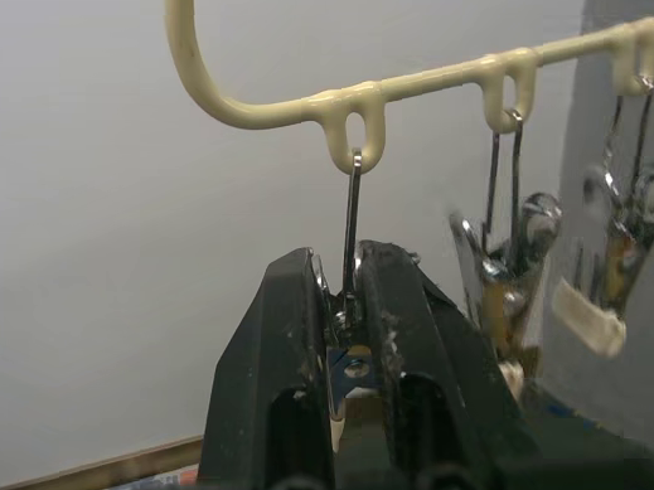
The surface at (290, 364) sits 7.0 cm from the camera.
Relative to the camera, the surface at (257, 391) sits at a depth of 6.7 cm.
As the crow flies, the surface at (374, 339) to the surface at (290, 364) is 1.3 cm.
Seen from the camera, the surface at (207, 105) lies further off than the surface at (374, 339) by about 5.1 cm.
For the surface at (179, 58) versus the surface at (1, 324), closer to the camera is the surface at (179, 58).
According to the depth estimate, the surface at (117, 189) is 62.0 cm from the camera.
